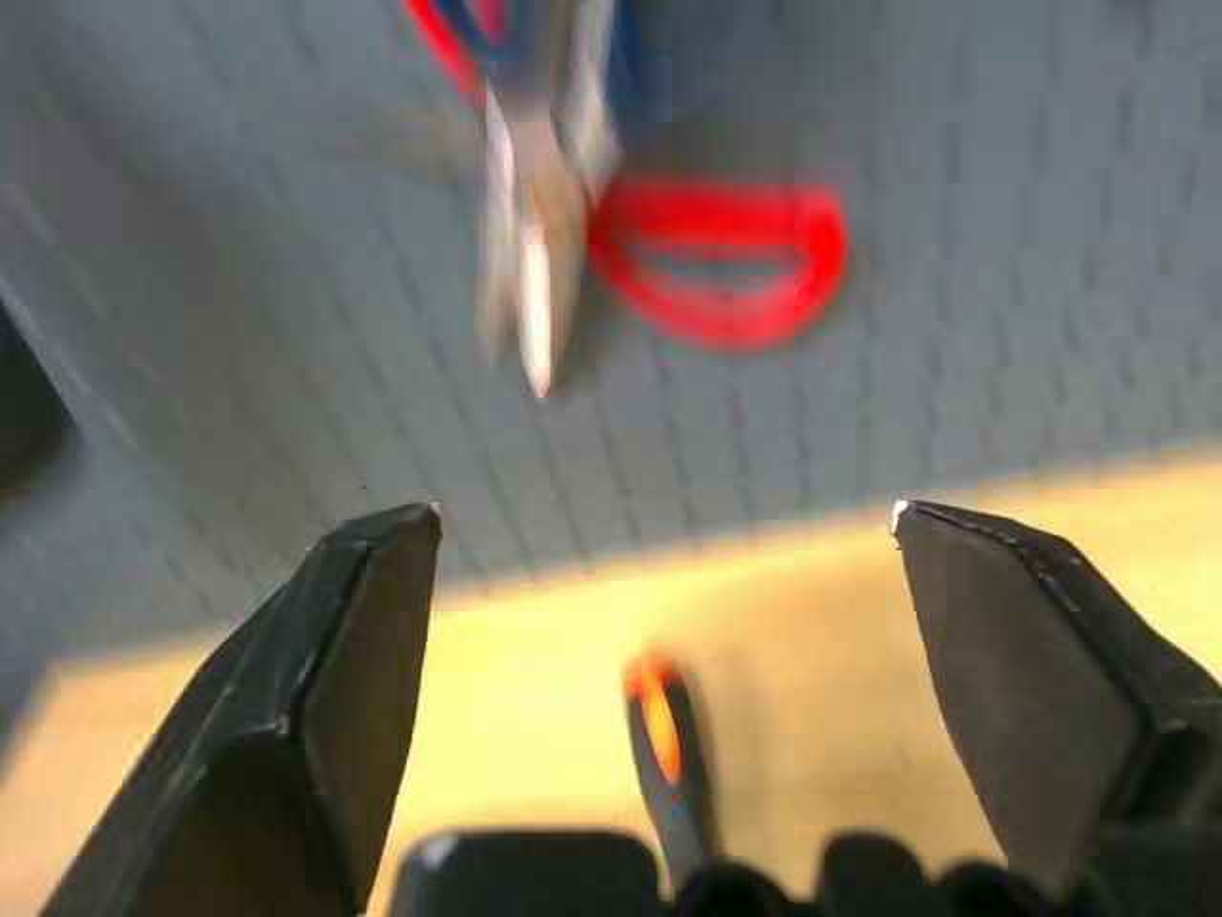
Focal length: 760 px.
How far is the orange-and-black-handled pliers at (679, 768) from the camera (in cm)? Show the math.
Actual span ≈ 2.3 cm
Edges: (638, 778), (705, 763)
Apparent span = √((705 - 638)² + (778 - 763)²) = 69 px
Distance = focal length × actual span / apparent span = 760 × 2.3 / 69 = 25.3 cm
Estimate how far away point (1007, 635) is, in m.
0.08
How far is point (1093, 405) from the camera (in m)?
0.30
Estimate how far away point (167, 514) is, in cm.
32.0
